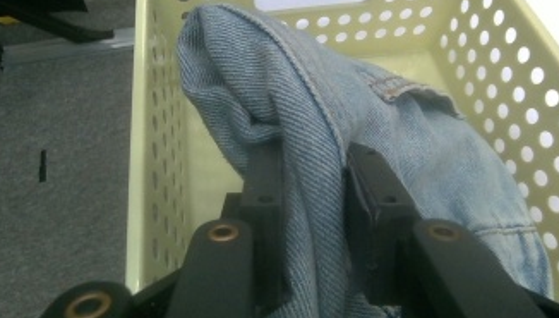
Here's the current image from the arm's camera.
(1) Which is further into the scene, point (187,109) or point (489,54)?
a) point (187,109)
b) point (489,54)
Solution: a)
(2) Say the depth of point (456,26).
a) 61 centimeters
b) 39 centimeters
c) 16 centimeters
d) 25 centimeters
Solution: d)
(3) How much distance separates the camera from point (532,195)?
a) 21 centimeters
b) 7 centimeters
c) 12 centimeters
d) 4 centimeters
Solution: a)
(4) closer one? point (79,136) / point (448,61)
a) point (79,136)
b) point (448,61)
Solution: b)
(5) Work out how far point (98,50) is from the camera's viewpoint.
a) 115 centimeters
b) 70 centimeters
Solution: a)
